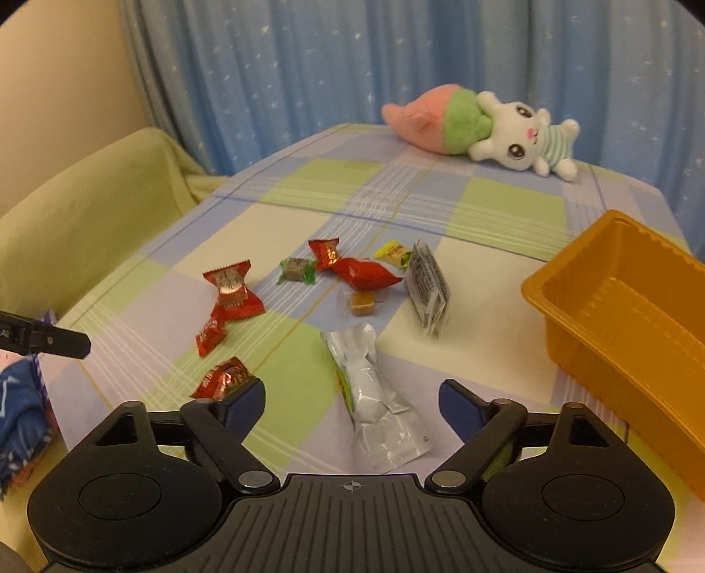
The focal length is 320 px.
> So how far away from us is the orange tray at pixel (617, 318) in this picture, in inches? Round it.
9
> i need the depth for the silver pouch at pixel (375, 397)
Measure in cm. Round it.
21
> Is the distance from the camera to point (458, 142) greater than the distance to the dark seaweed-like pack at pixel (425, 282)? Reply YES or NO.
YES
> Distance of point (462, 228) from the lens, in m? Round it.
0.37
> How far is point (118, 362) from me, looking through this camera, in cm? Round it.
29
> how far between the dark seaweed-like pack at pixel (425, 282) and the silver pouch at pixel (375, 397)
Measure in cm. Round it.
10
